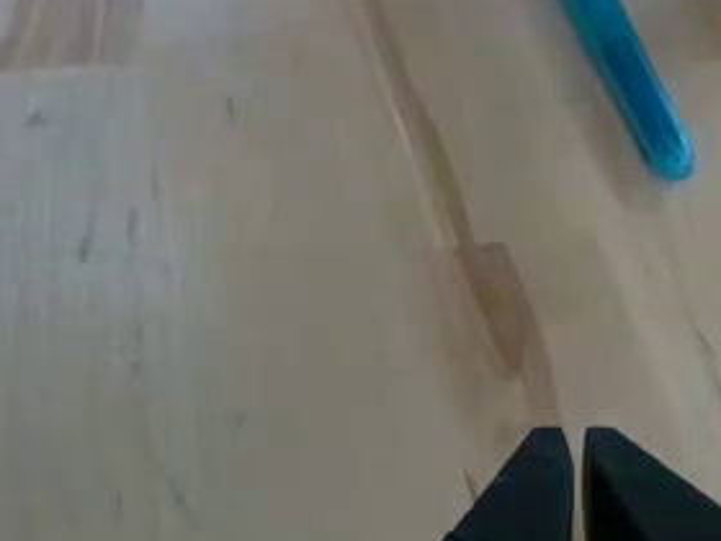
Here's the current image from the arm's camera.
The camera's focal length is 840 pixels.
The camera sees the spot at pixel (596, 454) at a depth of 9.1cm.
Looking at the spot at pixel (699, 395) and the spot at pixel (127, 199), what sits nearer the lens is the spot at pixel (699, 395).
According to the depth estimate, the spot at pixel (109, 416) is 15.7cm from the camera.
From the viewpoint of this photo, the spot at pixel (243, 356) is 16.4cm away.
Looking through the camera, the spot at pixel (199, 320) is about 16.9cm away.
